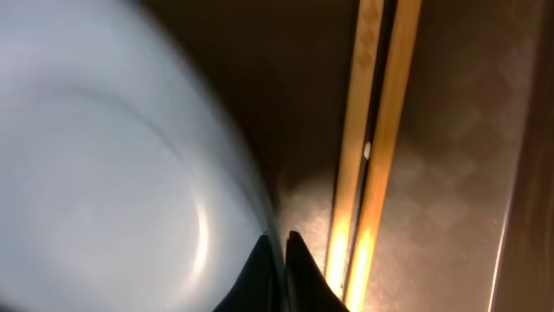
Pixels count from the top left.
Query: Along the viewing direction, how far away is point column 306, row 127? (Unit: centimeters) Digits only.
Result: 11.0
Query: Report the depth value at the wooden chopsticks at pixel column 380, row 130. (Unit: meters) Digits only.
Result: 0.103
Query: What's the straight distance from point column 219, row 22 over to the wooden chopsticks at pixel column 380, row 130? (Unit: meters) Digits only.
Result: 0.073
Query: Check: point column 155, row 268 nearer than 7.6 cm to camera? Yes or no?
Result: no
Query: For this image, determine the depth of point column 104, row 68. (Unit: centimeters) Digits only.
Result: 11.2
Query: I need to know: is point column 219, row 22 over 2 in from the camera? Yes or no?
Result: yes
